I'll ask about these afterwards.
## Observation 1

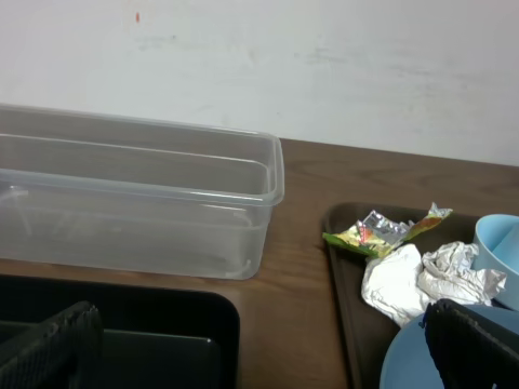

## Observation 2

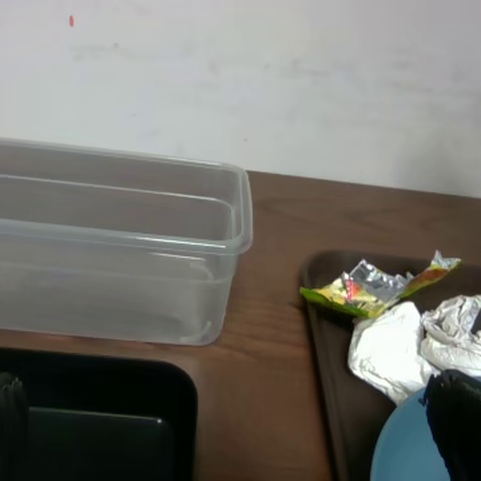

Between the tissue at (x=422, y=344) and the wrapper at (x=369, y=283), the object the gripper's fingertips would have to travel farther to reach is the wrapper.
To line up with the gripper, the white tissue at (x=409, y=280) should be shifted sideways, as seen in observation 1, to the left.
